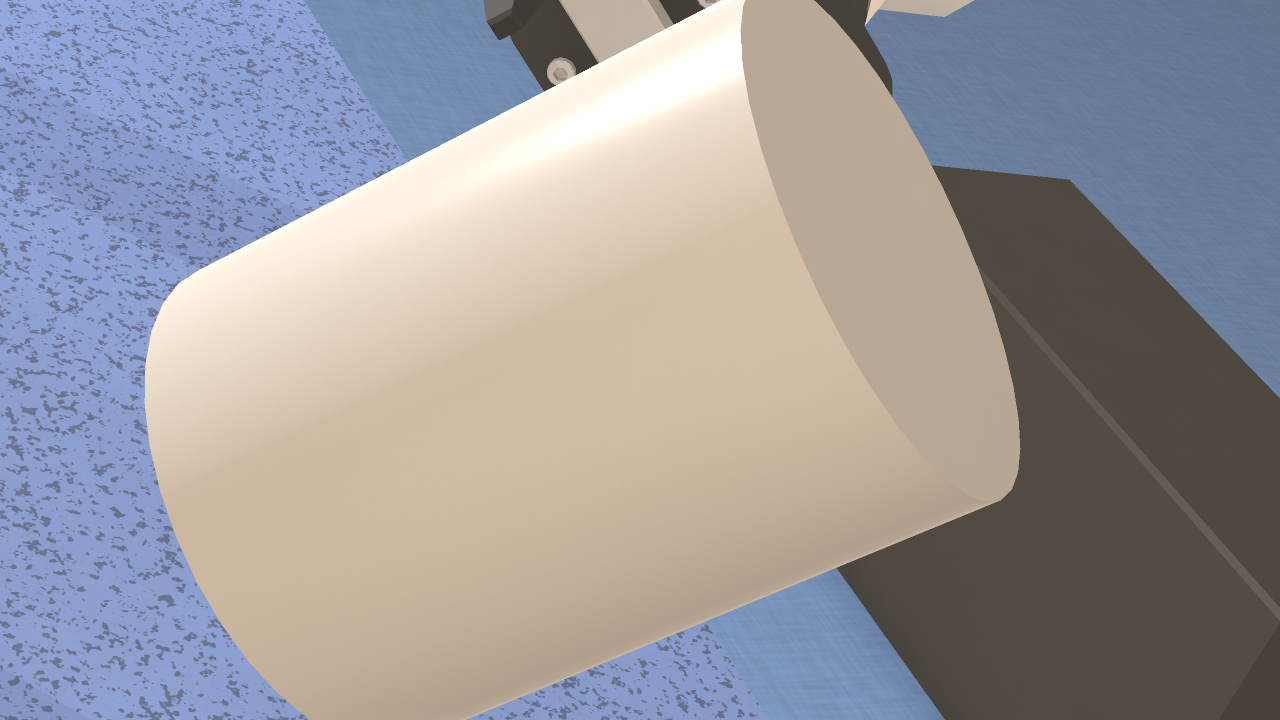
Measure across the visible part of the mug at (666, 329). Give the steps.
Real span ≈ 12.1 cm
Edge pixels: (175, 531), (953, 212)
Span in the image = √((953 - 175)² + (531 - 212)²) = 841 px
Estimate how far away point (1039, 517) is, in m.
1.801
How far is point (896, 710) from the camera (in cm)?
187.3
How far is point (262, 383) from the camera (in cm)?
33.8
